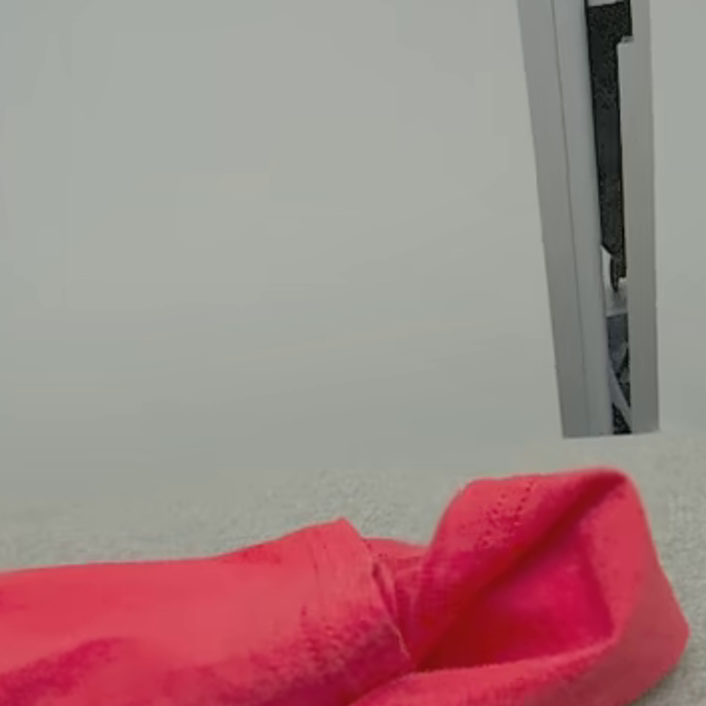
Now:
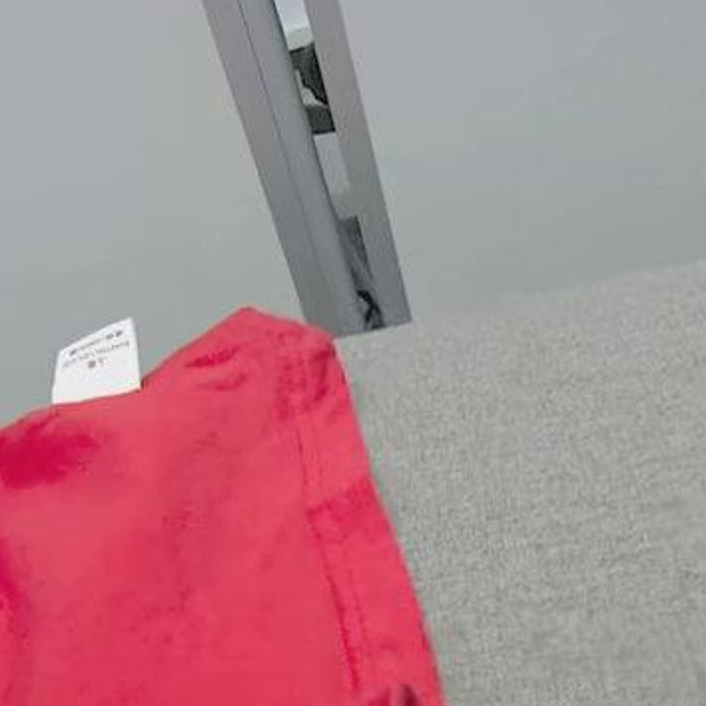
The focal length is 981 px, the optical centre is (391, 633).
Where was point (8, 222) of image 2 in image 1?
[310, 286]
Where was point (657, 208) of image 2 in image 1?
out of view
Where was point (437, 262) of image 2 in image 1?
[692, 372]
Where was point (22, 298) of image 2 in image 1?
[305, 354]
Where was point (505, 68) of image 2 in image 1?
out of view
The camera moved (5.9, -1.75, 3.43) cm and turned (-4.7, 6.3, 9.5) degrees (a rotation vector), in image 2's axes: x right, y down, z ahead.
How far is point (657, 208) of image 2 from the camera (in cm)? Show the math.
Same point in image 1: out of view, so can't triangulate
Estimated depth: about 53.3 cm
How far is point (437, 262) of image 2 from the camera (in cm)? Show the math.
Same point in image 1: (692, 372)
Lens distortion: small
Corrected for the turn = (692, 372) rotated by (4.7, -6.3, -9.5) degrees = (531, 254)
Shift in x = 531 - 437 = 94 px
Pixels from centre = 531 - 391 = 140 px
Depth = (focal length * move right - pixels from centre * move ahead) / shift = (981 * 5.9 - 140 * 3.43) / 94 = (5787.9 - 480.2) / 94 = 5307.7 / 94 = 56.5 cm
